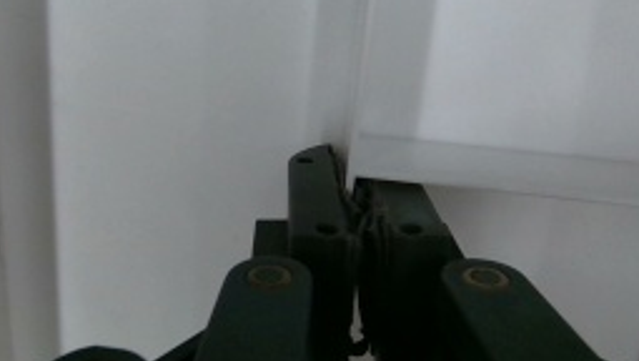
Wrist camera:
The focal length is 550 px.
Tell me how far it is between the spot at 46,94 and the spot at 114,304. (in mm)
48 mm

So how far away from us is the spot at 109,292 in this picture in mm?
123 mm

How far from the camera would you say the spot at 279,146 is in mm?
110 mm

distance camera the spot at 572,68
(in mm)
100 mm

